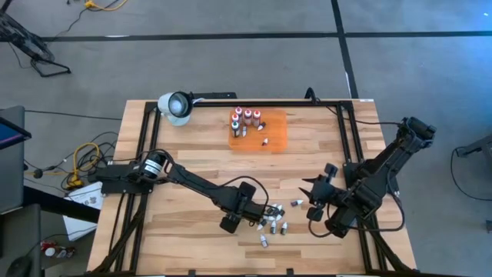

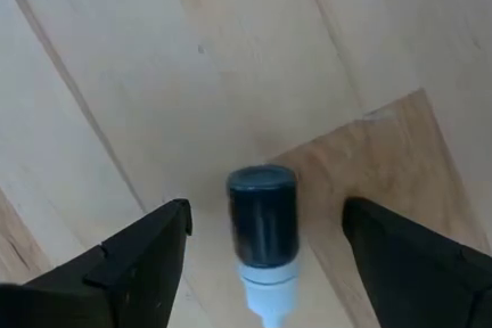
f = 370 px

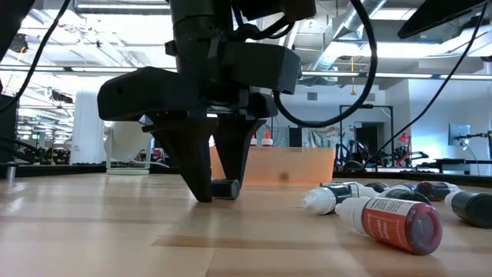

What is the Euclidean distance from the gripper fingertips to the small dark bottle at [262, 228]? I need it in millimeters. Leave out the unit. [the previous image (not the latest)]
21
